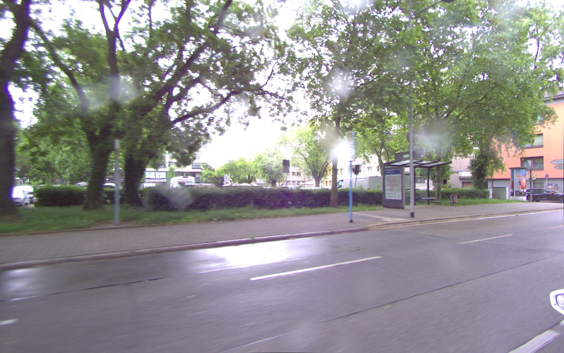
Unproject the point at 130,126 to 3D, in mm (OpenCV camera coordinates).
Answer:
(-5754, -1872, 10813)

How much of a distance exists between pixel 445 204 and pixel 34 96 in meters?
24.7

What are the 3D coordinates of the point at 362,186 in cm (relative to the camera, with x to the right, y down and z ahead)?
(542, 53, 2010)

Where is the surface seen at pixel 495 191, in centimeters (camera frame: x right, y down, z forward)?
(1996, 115, 2733)

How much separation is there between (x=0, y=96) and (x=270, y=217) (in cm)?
1013

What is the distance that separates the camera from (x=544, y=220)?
476 inches

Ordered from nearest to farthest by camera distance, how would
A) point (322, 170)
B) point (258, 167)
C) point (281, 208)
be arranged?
point (281, 208)
point (322, 170)
point (258, 167)

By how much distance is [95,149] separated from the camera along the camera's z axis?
12.6 metres

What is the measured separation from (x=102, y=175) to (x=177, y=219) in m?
5.21

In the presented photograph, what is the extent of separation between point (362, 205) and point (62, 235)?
13.0m

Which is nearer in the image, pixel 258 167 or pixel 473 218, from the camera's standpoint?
pixel 473 218

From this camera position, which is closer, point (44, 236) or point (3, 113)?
point (44, 236)

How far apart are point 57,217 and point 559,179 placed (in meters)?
48.3

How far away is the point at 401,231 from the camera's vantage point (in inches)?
375

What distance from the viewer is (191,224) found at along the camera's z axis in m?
9.93

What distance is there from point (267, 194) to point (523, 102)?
1721 cm

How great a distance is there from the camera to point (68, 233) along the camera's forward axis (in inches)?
326

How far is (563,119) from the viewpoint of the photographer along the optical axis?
34690 mm

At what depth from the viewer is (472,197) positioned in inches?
854

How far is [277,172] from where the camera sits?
66141 mm

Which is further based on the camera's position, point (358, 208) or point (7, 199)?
point (358, 208)

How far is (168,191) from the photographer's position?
511 inches

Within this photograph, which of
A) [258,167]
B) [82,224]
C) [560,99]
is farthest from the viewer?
[258,167]
